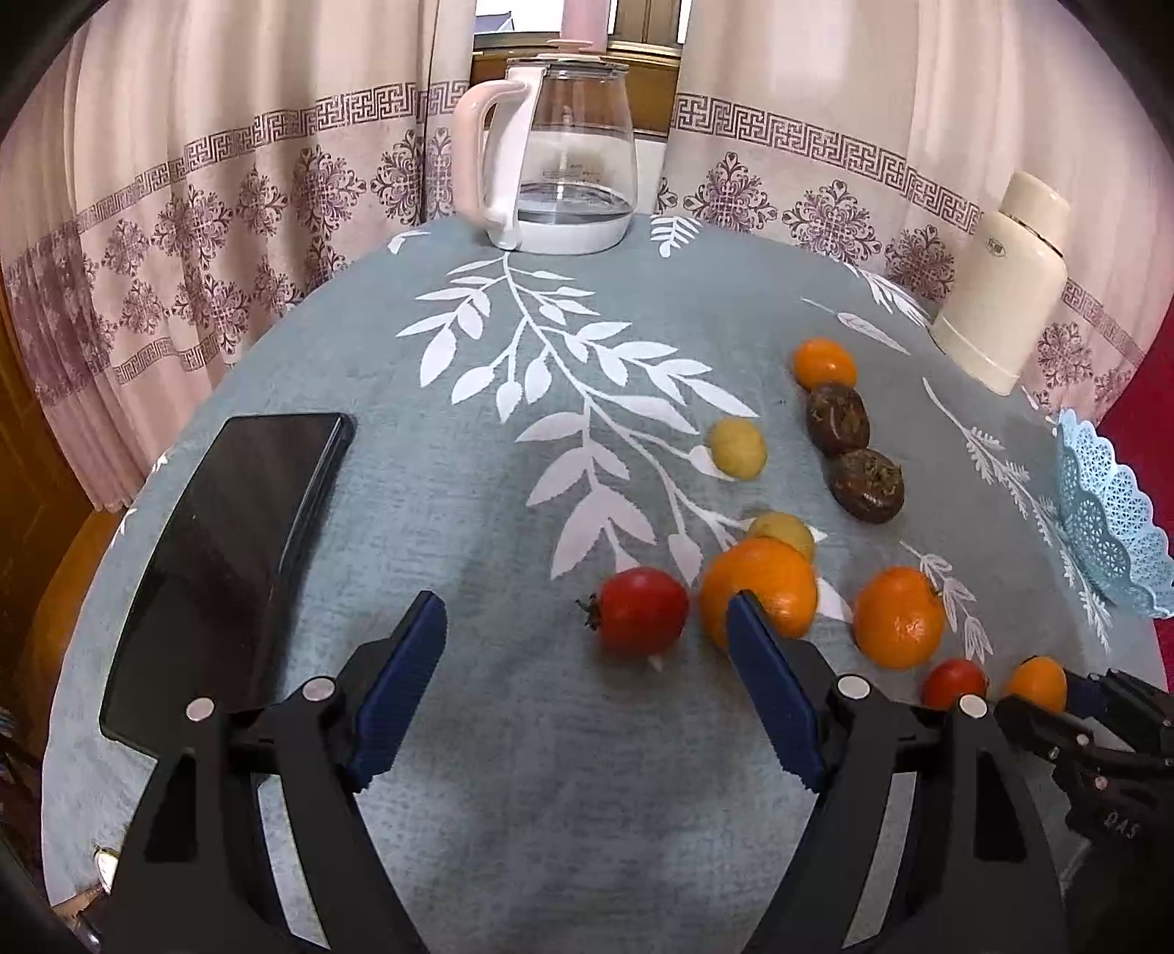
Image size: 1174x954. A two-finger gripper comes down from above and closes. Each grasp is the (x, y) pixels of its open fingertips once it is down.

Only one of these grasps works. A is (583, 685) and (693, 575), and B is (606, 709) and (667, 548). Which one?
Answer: B

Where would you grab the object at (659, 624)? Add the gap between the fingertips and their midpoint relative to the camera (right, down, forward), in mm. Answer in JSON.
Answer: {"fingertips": [[619, 547], [654, 706]], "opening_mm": 57, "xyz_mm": [17, 44, 138]}

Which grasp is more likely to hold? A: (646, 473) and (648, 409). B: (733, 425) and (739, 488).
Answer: B

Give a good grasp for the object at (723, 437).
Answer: [[740, 506], [741, 416]]

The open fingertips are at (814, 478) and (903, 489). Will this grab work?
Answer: Yes

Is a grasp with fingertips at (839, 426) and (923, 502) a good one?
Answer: No

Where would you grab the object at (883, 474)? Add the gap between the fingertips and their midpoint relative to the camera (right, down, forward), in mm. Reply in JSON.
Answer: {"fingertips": [[815, 449], [910, 531]], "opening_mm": 64, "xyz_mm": [137, 4, 190]}

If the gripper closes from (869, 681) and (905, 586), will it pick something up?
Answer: Yes

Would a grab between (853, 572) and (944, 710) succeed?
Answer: No

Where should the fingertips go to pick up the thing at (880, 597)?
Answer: [[853, 703], [893, 557]]

